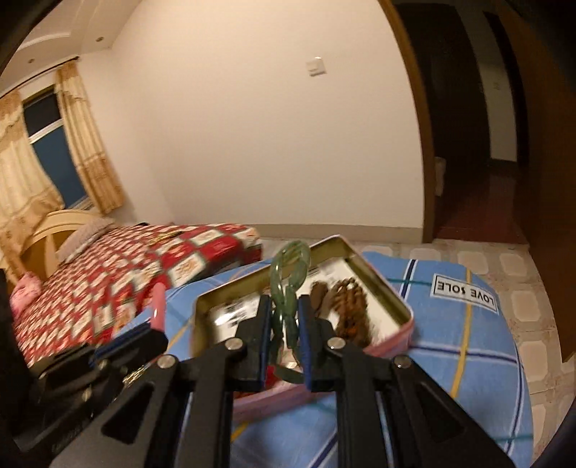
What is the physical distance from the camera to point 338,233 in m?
1.364

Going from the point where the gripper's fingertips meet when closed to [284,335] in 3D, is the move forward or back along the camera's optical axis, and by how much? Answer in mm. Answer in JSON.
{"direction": "back", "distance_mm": 23}

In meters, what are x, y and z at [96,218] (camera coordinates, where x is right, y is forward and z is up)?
(-1.607, 1.407, 0.242)

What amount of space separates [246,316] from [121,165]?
2.292 metres

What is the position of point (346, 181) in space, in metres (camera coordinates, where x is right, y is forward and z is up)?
(0.359, 1.134, 0.353)

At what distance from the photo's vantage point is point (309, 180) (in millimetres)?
1243

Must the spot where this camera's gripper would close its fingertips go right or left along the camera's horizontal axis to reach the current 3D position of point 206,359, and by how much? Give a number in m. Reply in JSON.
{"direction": "left", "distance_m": 0.027}

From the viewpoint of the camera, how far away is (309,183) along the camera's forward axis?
4.104ft

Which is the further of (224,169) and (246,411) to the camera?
(224,169)

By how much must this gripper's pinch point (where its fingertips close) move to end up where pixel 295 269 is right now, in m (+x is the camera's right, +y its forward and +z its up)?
(0.007, 0.002, 0.022)

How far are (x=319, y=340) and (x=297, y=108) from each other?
1193 mm

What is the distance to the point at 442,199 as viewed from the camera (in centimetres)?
140.2

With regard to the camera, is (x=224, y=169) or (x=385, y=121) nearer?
(x=385, y=121)

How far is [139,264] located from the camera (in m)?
0.474

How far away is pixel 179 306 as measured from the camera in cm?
29.9

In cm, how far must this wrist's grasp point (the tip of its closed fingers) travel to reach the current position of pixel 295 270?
2.3

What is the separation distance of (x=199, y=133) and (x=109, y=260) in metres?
1.104

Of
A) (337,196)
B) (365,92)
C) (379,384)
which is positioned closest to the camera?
(379,384)

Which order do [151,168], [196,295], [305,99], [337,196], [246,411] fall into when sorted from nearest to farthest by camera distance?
[246,411], [196,295], [305,99], [337,196], [151,168]

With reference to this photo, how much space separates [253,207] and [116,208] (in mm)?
1461

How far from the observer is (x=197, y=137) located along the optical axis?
4.595 feet

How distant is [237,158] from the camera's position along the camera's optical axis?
137.3 centimetres

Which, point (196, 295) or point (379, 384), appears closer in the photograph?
point (379, 384)

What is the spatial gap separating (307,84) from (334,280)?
3.494ft

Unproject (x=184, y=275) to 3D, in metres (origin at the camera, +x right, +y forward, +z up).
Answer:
(-0.196, 0.416, -0.060)

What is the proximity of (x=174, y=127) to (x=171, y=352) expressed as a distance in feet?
5.797

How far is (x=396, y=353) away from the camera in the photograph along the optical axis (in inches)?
5.73
